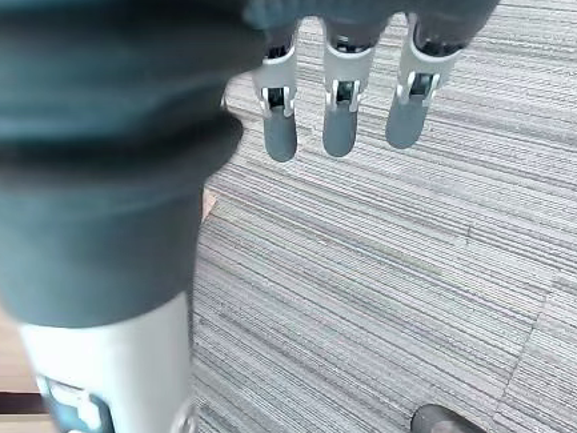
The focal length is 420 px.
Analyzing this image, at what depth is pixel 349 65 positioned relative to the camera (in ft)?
0.526

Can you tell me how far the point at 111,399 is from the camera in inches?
2.53

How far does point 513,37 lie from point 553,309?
431mm

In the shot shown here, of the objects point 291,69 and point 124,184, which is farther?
point 291,69

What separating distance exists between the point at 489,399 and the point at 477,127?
15.31 inches

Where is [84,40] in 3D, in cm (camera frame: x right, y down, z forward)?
(-2.2, -1.9, 4.6)

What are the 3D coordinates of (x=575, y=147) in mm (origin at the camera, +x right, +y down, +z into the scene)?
(378, -88, 611)

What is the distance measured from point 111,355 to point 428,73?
0.135m

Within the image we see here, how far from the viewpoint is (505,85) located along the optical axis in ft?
2.259

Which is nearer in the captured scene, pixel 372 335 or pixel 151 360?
pixel 151 360

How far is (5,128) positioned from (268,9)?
47 mm

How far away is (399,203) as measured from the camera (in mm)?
662

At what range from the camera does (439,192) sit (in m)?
0.647

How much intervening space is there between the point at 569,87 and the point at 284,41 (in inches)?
25.95

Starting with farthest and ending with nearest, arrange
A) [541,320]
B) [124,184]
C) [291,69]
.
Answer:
[541,320]
[291,69]
[124,184]

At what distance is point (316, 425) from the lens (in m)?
0.552

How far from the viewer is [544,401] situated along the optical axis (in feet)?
1.617

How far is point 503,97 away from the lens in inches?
26.84

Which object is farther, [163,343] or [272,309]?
[272,309]

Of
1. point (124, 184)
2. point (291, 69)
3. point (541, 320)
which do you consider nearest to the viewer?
point (124, 184)

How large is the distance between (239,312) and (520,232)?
0.414 metres

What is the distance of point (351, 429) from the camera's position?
537 millimetres

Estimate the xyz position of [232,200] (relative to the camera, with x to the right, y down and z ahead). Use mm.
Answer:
(-105, -29, 782)
